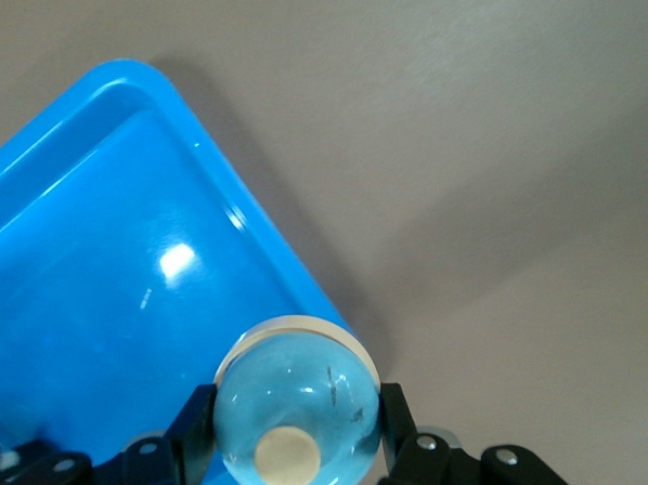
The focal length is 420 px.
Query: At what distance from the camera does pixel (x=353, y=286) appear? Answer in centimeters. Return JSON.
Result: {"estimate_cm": 28.6}
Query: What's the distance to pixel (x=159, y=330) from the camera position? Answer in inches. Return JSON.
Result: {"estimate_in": 11.7}
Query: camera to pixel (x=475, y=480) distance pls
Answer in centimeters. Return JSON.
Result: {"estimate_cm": 10.3}
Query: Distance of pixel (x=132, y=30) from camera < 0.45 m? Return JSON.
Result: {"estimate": true}
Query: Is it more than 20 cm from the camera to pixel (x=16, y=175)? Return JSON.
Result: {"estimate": true}
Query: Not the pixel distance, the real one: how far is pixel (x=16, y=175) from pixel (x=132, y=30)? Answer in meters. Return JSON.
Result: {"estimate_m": 0.118}
